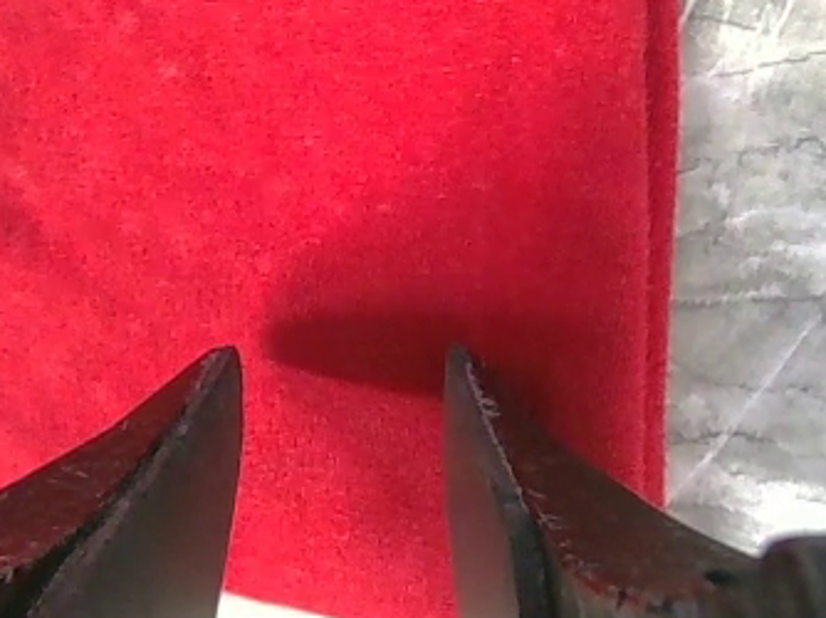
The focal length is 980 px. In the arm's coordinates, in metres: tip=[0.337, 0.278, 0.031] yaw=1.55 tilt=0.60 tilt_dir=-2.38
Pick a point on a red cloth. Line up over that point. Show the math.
Red cloth: at (53, 30)
Going straight down, the gripper lands at: (356, 356)
Gap right in the picture: about -0.049 m
Gap up in the picture: about 0.048 m
Picture right, in the arm's axes = (cos(yaw), sin(yaw)) = (cos(1.55), sin(1.55)) = (0.021, 1.000)
Picture up, in the arm's axes = (-sin(yaw), cos(yaw)) = (-1.000, 0.021)
Move = gap right * picture right + gap up * picture up = -0.049 * (0.021, 1.000) + 0.048 * (-1.000, 0.021) = (-0.049, -0.048) m
Target = tip + move = (0.337, 0.278) + (-0.049, -0.048) = (0.288, 0.230) m
Length of the move = sqrt((-0.049)^2 + (-0.048)^2) = 0.069 m
Lined up already (within 0.02 m)? 0.069 >= 0.02, so no
